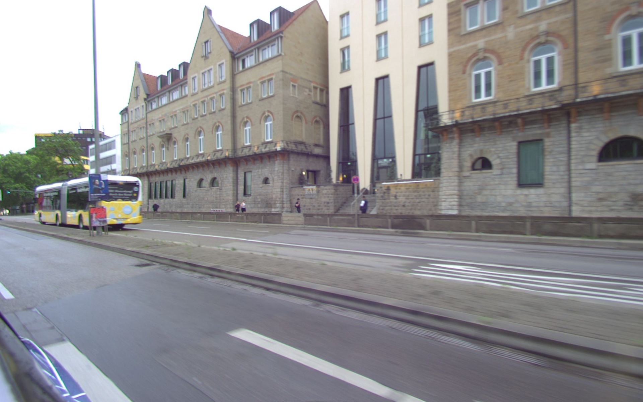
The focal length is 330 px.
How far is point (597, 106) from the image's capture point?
14836 millimetres

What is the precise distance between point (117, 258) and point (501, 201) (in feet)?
58.2

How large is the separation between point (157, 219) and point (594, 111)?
37.4 meters

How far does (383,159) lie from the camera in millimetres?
28523

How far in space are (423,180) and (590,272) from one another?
14.3 m

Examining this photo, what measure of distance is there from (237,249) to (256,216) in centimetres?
1388

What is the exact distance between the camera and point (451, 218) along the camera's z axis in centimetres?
1577

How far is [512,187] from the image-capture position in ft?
57.4

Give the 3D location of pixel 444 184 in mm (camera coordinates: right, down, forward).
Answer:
(7460, -854, 19493)

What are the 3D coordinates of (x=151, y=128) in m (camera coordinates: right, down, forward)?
(-23.30, -9.78, 47.09)

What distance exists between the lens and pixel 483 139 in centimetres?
1849

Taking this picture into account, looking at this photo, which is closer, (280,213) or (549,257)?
(549,257)

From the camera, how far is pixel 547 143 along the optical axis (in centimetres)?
1655

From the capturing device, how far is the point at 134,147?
50.8 m

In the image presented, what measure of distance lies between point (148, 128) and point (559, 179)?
48.1m

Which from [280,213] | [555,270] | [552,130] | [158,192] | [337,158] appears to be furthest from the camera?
[158,192]

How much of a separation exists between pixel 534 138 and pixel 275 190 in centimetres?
1924

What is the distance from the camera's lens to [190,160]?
38.8m

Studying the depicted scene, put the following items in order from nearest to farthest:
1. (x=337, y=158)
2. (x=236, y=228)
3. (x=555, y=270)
(x=555, y=270) < (x=236, y=228) < (x=337, y=158)

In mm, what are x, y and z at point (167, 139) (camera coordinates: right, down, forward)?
(-19100, -7516, 42860)

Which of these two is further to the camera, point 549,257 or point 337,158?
point 337,158

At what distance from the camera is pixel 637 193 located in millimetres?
13954

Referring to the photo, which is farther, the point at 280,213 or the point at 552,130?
the point at 280,213
